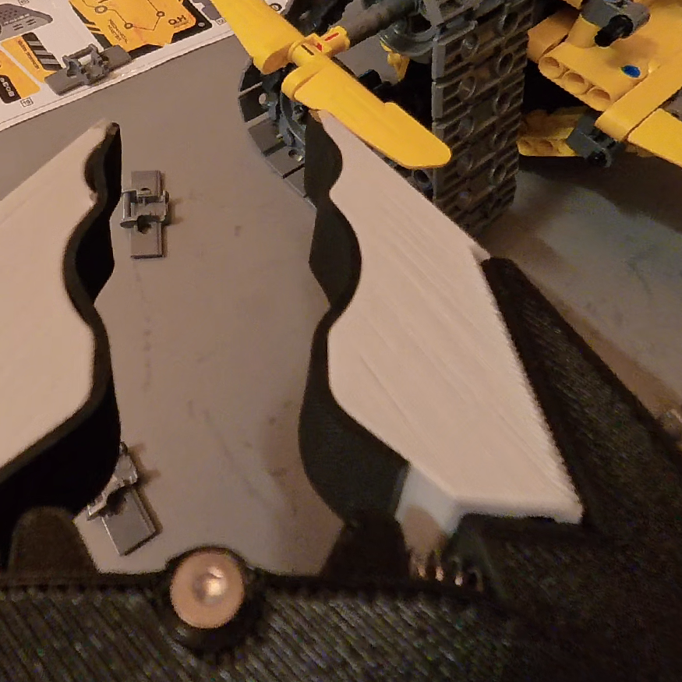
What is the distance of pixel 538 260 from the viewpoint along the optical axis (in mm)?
241

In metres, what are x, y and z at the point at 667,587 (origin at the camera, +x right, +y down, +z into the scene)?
(0.027, 0.020, 0.069)

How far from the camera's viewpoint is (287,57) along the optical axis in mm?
151

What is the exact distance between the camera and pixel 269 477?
0.636 ft

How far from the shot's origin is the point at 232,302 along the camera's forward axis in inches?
8.36

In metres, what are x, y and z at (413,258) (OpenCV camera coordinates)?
(0.010, -0.013, 0.098)

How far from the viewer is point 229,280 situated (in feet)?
0.706

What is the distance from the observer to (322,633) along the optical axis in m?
0.057

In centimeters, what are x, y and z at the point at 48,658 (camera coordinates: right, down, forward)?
(-2.3, 2.4, 5.1)

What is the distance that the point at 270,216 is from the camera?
228 mm

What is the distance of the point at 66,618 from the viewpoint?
0.053 metres

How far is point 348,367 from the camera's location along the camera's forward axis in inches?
3.21
